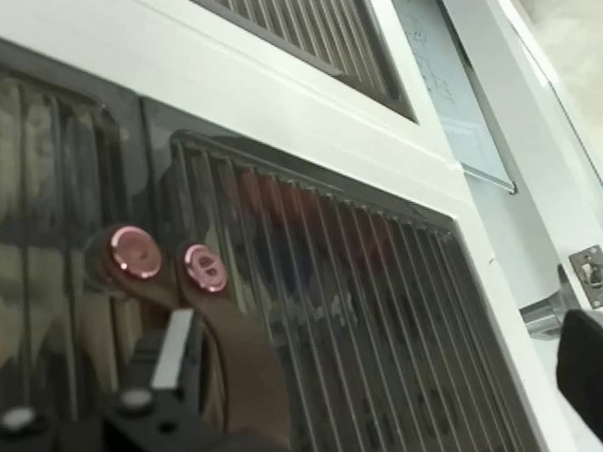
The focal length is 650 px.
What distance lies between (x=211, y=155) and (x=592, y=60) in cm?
206.1

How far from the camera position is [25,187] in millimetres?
171

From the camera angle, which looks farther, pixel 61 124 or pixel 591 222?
pixel 591 222

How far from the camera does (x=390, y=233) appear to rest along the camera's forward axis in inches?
11.75

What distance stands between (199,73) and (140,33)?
2.6cm

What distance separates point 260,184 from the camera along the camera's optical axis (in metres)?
0.25

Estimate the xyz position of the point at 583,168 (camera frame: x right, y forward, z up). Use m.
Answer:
(0.306, 0.734, 0.062)

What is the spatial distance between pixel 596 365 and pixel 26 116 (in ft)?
0.53

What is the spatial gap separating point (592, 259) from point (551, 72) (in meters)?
1.05

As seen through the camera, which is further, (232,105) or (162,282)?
(232,105)

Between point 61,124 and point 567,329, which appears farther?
point 61,124

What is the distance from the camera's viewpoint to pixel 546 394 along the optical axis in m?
0.31

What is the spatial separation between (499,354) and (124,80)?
21.0 cm

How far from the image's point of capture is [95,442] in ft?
0.35

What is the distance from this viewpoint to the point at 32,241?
0.17 m

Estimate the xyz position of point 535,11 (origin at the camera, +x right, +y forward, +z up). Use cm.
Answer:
(61.1, 178.2, 56.3)

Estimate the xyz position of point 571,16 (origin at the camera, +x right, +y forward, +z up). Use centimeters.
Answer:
(72.6, 183.8, 56.5)

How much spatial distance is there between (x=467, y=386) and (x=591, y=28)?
188.8 centimetres

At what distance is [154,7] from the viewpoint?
25.2 centimetres

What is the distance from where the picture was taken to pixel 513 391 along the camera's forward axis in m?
0.30

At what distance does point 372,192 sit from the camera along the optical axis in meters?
0.30

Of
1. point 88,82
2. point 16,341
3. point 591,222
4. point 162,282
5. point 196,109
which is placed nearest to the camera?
point 16,341

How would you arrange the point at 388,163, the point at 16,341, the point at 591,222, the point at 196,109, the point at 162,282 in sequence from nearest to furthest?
the point at 16,341, the point at 162,282, the point at 196,109, the point at 388,163, the point at 591,222
